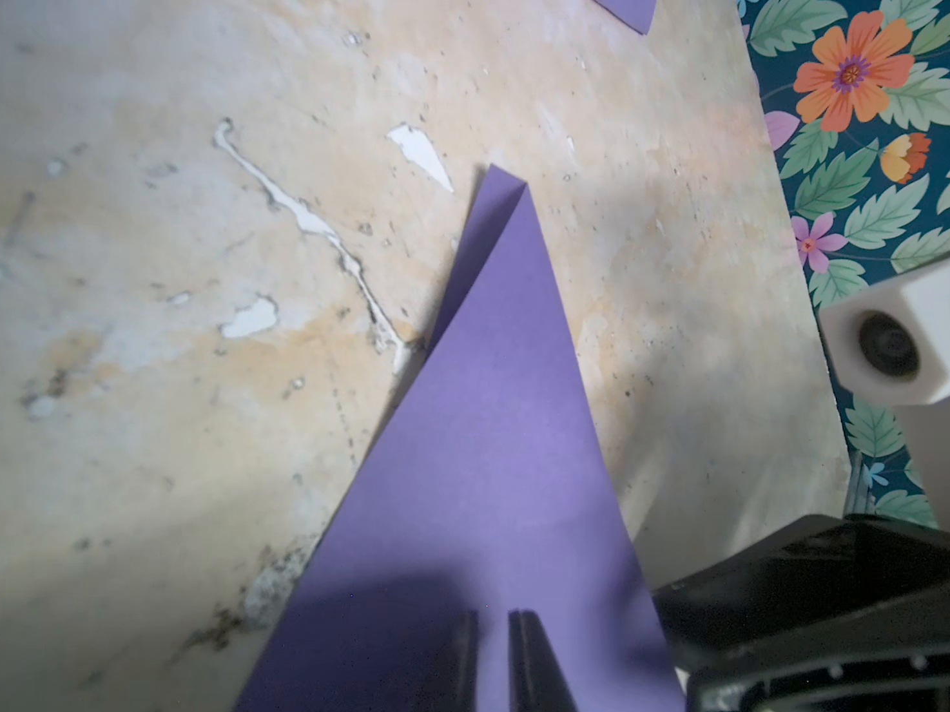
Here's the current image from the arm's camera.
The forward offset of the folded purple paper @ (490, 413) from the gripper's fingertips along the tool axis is 3.7 centimetres.
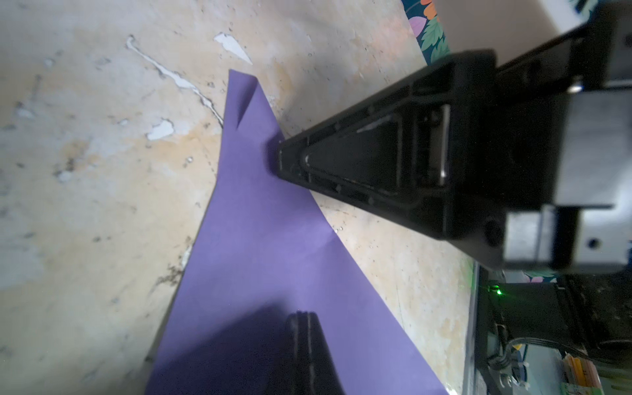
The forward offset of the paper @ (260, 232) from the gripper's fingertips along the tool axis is 1.7 centimetres.
